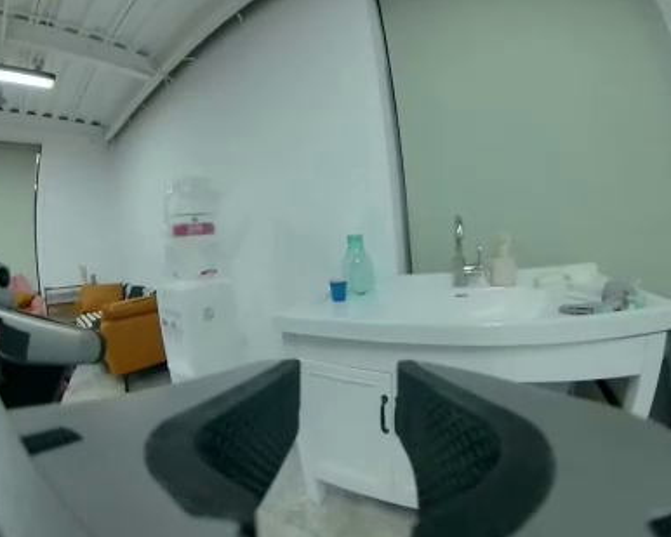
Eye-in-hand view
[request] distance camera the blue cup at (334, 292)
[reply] Roughly 97.1 centimetres from the viewpoint.
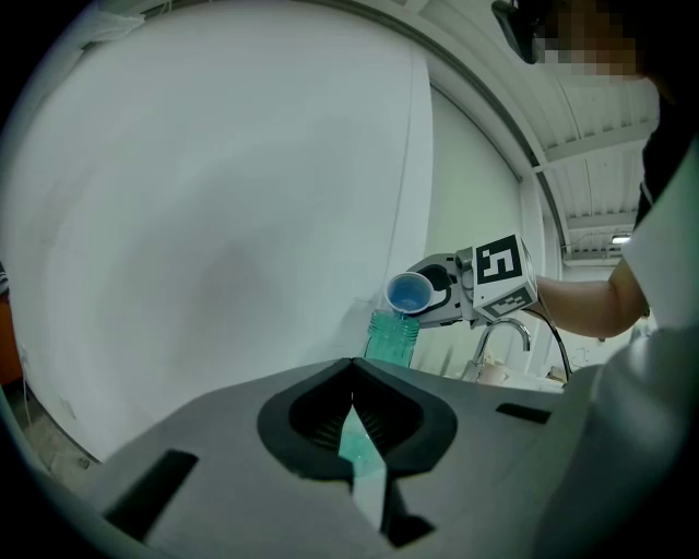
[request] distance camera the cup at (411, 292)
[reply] Roughly 27.1 centimetres from the viewpoint.
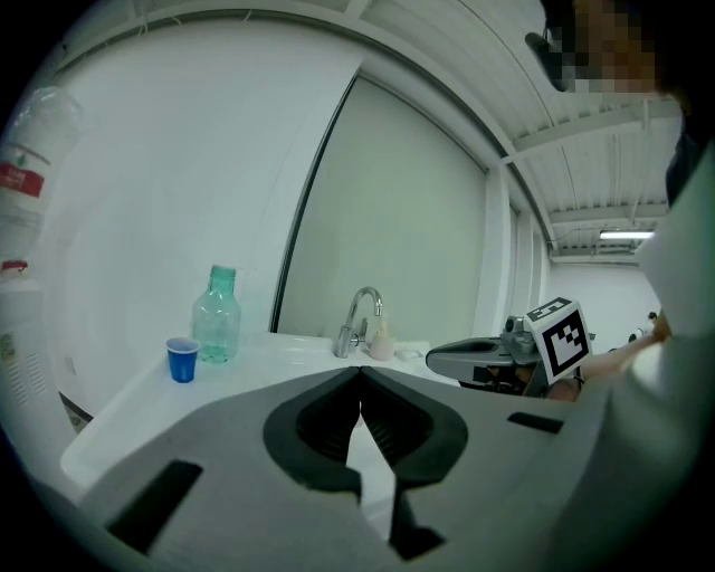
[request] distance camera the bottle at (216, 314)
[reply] Roughly 33.4 centimetres from the viewpoint.
